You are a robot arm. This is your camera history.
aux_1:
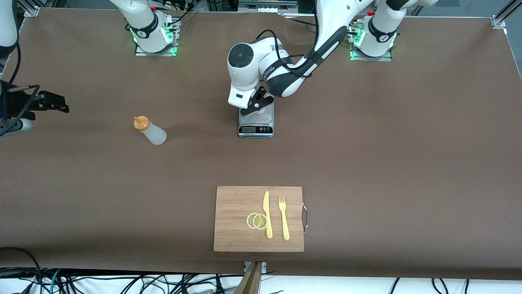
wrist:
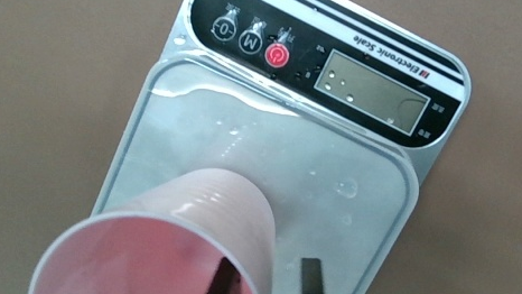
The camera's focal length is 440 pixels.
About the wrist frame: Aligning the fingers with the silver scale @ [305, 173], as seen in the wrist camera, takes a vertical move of 32mm up.
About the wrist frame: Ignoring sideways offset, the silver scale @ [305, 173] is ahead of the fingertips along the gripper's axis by 49mm.
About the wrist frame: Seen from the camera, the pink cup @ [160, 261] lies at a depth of 208mm.
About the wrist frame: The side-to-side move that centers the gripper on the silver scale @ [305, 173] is 14mm to the right.
